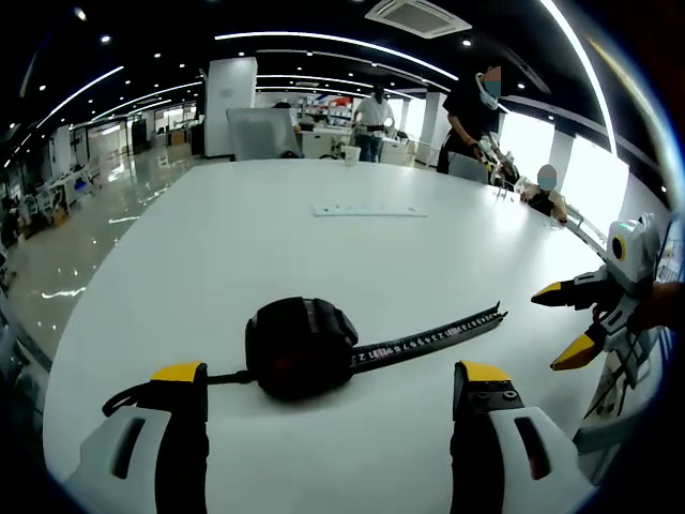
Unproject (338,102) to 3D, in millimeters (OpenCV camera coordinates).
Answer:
(36, -4209, 4957)

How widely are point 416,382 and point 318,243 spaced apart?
0.27 meters

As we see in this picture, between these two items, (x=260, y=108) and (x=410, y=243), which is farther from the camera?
(x=260, y=108)

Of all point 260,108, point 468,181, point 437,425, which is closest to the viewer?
point 437,425

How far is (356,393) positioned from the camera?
7.23 inches

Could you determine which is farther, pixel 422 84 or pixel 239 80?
pixel 422 84

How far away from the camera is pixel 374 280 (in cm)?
32.0

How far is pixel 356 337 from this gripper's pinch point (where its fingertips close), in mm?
58

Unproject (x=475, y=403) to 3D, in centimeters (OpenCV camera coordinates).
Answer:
(5.4, 5.5, 6.2)

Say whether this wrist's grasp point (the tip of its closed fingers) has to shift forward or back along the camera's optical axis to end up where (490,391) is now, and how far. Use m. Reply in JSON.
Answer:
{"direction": "back", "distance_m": 0.050}

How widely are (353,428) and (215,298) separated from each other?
21.8cm

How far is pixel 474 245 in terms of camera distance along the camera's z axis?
0.46 meters

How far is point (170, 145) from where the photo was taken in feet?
12.25

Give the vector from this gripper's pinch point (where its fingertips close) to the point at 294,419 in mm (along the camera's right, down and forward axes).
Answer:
(-40, 78, 41)

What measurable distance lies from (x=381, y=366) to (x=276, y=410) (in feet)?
0.36

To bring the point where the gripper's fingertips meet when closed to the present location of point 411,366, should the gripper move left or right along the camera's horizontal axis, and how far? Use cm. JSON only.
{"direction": "right", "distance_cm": 7.4}

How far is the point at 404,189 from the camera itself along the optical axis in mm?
740

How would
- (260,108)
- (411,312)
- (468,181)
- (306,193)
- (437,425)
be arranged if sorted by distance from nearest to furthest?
(437,425)
(411,312)
(306,193)
(260,108)
(468,181)

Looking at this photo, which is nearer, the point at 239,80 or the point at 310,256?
the point at 310,256

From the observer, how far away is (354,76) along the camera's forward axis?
464.1 cm

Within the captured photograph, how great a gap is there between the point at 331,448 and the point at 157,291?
29.0 cm

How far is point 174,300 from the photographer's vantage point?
23.8cm

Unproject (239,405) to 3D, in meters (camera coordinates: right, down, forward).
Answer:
(-0.087, 0.129, 0.157)

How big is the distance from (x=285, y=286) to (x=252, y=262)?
7.3 cm

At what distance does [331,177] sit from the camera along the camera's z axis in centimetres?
73.6

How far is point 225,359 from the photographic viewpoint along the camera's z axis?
19.1 cm

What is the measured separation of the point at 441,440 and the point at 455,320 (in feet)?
0.54
